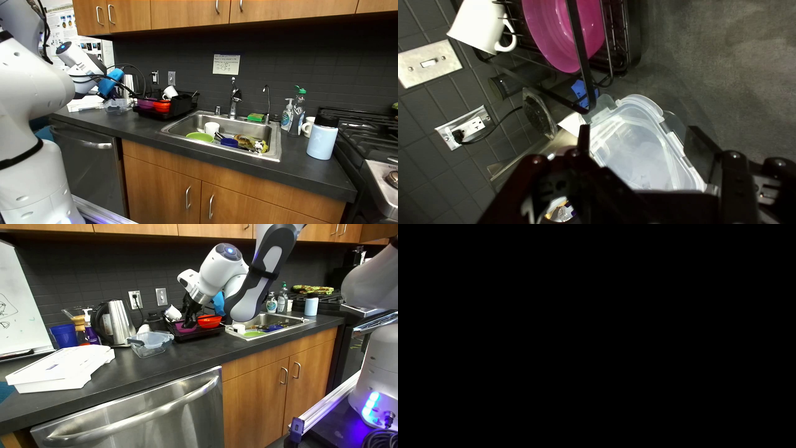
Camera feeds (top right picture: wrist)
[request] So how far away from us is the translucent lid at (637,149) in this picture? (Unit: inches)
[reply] Somewhere near 12.9 inches.
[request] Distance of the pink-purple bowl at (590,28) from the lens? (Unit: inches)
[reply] Around 10.9 inches.
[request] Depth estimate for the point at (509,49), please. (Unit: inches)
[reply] Looks like 18.4 inches.
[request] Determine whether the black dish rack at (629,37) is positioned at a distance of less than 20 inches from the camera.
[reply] Yes
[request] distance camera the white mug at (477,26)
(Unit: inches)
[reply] Roughly 16.7 inches.
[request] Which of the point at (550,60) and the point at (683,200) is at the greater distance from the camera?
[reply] I'd go with the point at (550,60).
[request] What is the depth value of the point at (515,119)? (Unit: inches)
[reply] Its depth is about 24.8 inches.
